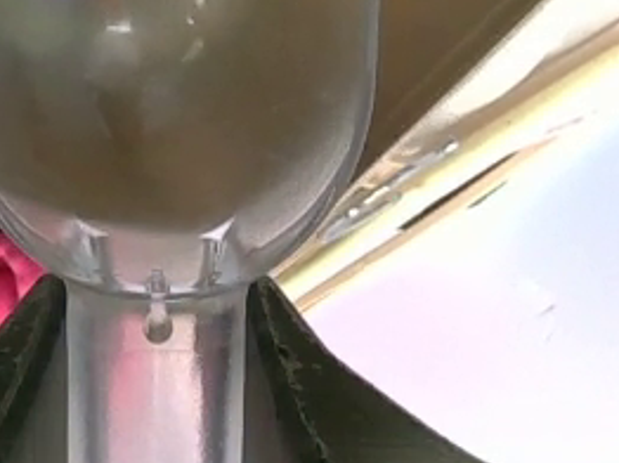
> Find the depth of the surface at (x=350, y=452). Give it in millimetres. Number only.
84
> In this picture, how far from the camera is the surface at (x=171, y=459), in millimetres? Number only.
120
> need distance the surface at (x=350, y=452) to the surface at (x=235, y=390)
Give it in millimetres. Number only.
43
> From the camera, how far is the surface at (x=613, y=440), in millimetres? Number only.
535
